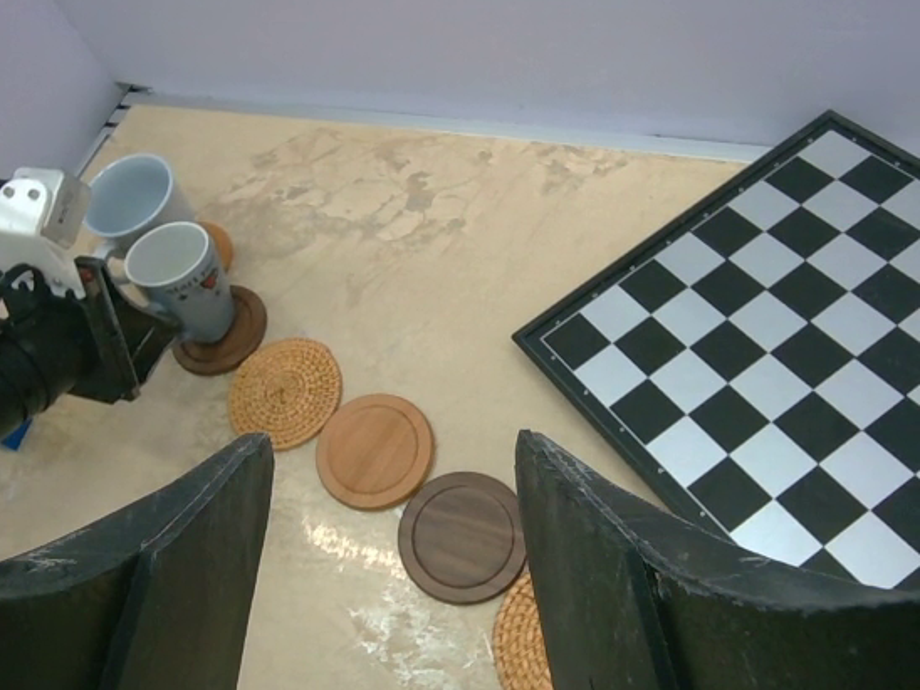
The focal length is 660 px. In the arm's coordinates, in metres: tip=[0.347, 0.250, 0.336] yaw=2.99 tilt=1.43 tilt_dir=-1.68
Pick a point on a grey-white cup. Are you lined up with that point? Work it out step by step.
Grey-white cup: at (172, 264)
Spot straight below the gripper: (524, 650)
Gap right in the image ≈ -0.247 m
Gap up in the image ≈ 0.286 m
Image right, in the arm's axes = (cos(yaw), sin(yaw)) = (cos(2.99), sin(2.99)) = (-0.989, 0.151)
Image up, in the arm's axes = (-sin(yaw), cos(yaw)) = (-0.151, -0.989)
Move = gap right × image right + gap up × image up = -0.247 × (-0.989, 0.151) + 0.286 × (-0.151, -0.989) = (0.201, -0.320) m
New position = tip + move = (0.347, 0.250) + (0.201, -0.320) = (0.548, -0.070) m
Distance to move = √(0.201² + (-0.320)²) = 0.378 m
Lined up (within 0.02 m)? 0.378 ≥ 0.02, so no
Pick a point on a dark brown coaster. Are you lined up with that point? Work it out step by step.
Dark brown coaster: at (459, 533)
Spot straight below the gripper: (524, 650)
Gap right in the image ≈ -0.037 m
Gap up in the image ≈ 0.075 m
Image right, in the arm's axes = (cos(yaw), sin(yaw)) = (cos(2.99), sin(2.99)) = (-0.989, 0.151)
Image up, in the arm's axes = (-sin(yaw), cos(yaw)) = (-0.151, -0.989)
Move = gap right × image right + gap up × image up = -0.037 × (-0.989, 0.151) + 0.075 × (-0.151, -0.989) = (0.025, -0.080) m
New position = tip + move = (0.347, 0.250) + (0.025, -0.080) = (0.372, 0.170) m
Distance to move = √(0.025² + (-0.080)²) = 0.084 m
Lined up (within 0.02 m)? 0.084 ≥ 0.02, so no
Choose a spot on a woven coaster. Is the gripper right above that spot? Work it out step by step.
Woven coaster: at (287, 386)
Spot straight below the gripper: (524, 650)
Gap right in the image ≈ -0.168 m
Gap up in the image ≈ 0.202 m
Image right, in the arm's axes = (cos(yaw), sin(yaw)) = (cos(2.99), sin(2.99)) = (-0.989, 0.151)
Image up, in the arm's axes = (-sin(yaw), cos(yaw)) = (-0.151, -0.989)
Move = gap right × image right + gap up × image up = -0.168 × (-0.989, 0.151) + 0.202 × (-0.151, -0.989) = (0.136, -0.225) m
New position = tip + move = (0.347, 0.250) + (0.136, -0.225) = (0.483, 0.025) m
Distance to move = √(0.136² + (-0.225)²) = 0.263 m
Lined up (within 0.02 m)? 0.263 ≥ 0.02, so no
